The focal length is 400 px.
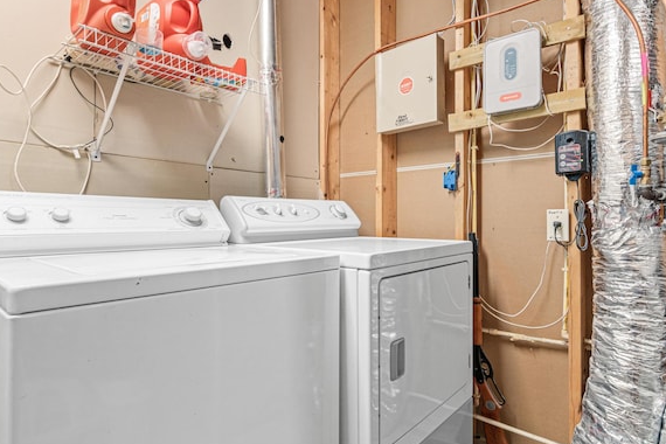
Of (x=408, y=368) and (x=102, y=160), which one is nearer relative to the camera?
(x=408, y=368)

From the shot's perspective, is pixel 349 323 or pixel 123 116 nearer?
pixel 349 323

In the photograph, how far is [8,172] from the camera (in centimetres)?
147

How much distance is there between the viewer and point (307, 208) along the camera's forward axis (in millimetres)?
2004

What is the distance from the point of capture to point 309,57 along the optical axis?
2535mm

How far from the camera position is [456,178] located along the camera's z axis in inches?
79.3

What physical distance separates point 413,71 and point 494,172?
2.23 feet

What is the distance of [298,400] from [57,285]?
0.64 meters

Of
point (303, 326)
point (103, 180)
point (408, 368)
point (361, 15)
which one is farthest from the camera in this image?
point (361, 15)

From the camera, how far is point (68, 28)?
1.61 metres

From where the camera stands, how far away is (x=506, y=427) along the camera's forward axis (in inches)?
72.1

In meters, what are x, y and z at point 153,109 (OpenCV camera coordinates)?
(-0.82, -0.51, 1.84)

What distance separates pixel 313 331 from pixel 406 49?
1.67m

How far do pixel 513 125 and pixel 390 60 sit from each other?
2.53 ft

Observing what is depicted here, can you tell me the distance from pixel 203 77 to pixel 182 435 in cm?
136

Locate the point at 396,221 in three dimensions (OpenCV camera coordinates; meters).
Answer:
(0.37, 0.00, 2.35)

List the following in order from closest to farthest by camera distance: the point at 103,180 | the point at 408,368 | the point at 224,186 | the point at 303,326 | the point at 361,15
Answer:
the point at 303,326, the point at 408,368, the point at 103,180, the point at 224,186, the point at 361,15

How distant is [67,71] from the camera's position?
5.27 ft

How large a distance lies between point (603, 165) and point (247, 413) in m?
1.46

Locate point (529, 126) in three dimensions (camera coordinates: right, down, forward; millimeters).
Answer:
(907, -439, 1833)

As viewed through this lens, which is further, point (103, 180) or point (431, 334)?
point (103, 180)

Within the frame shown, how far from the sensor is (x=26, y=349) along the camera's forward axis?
0.65 meters

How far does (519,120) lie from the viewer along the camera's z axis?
6.10 ft
